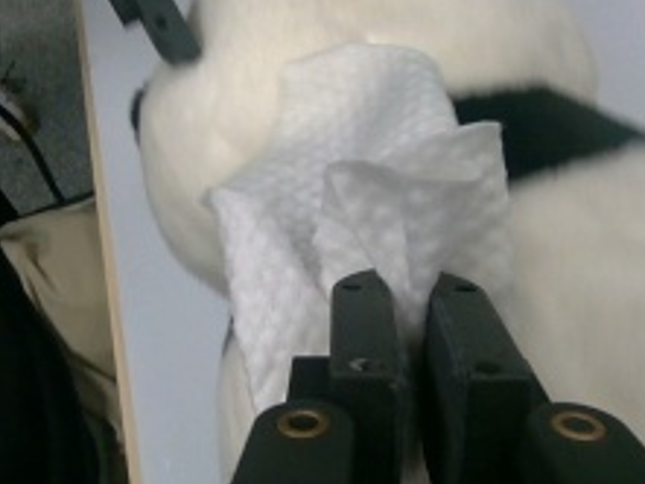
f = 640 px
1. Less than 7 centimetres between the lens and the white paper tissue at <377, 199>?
Nope.
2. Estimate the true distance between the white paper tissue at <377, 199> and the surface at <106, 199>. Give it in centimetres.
22.4 centimetres.
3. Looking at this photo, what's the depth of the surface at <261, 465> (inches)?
2.5 inches.
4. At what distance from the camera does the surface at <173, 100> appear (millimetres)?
173 millimetres.
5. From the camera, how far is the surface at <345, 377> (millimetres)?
75 millimetres.
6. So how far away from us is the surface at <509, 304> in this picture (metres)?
0.117 metres.
